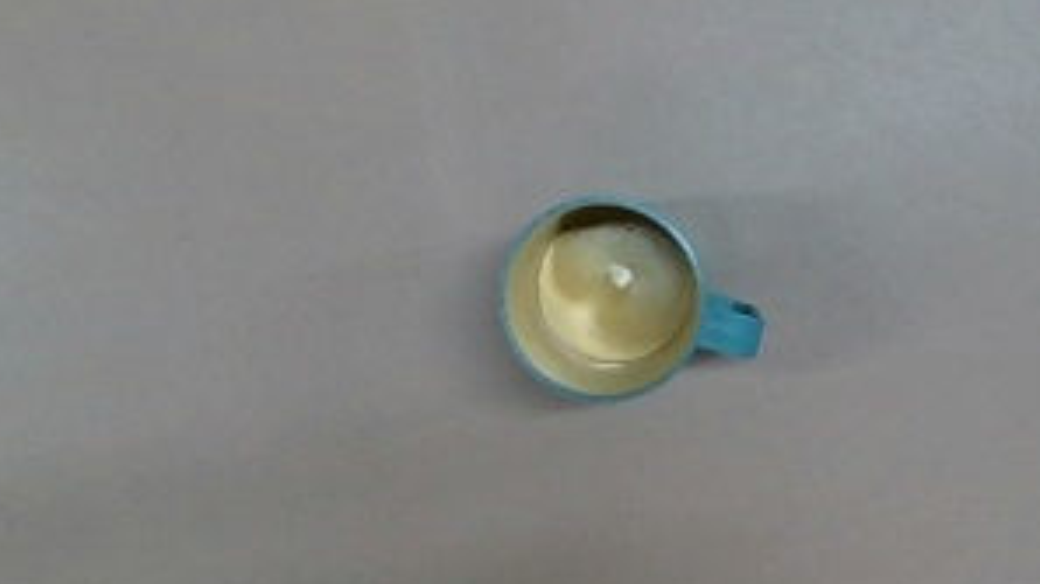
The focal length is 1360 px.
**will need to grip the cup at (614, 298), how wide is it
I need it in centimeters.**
9.2 centimetres

